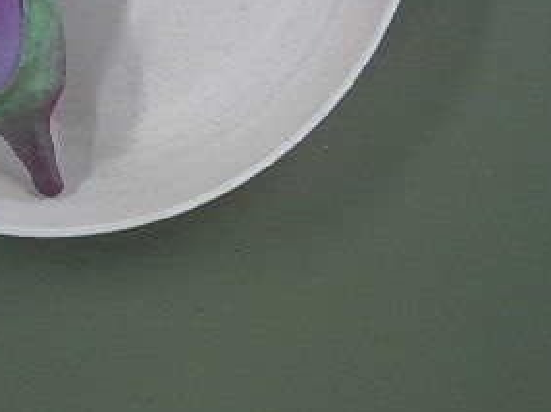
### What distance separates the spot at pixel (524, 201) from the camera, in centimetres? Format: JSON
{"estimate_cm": 29.6}

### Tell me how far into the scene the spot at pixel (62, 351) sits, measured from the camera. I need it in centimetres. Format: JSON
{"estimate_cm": 30.2}

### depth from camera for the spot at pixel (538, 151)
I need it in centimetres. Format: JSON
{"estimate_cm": 29.5}

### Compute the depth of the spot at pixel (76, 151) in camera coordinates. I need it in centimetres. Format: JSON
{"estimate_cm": 29.1}

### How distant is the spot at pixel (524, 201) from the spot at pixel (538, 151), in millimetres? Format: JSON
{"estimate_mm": 17}

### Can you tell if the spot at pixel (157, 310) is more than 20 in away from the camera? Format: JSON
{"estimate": false}

